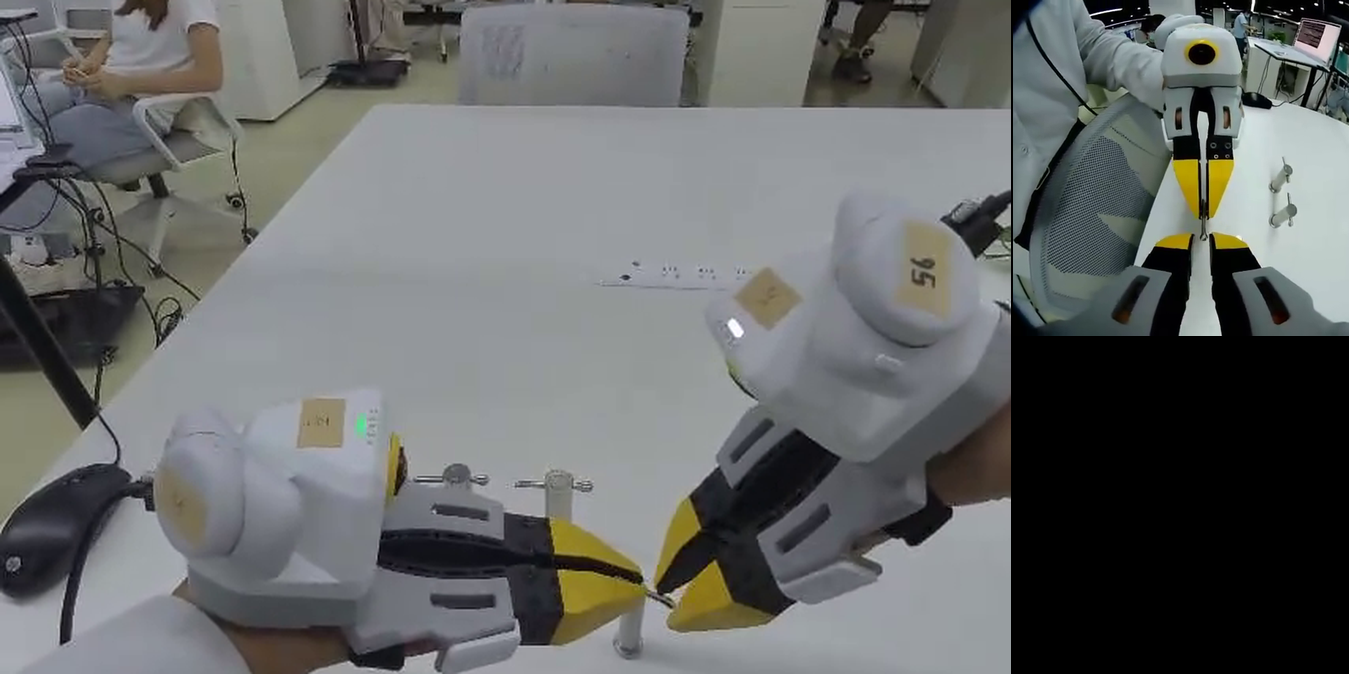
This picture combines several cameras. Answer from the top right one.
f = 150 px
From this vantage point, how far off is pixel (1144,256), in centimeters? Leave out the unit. 21.5
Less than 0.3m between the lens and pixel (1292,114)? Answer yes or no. No
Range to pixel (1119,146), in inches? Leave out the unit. 10.5
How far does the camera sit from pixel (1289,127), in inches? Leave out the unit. 12.7
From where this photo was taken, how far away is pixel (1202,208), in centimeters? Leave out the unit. 11.4
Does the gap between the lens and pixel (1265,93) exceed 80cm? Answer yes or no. Yes
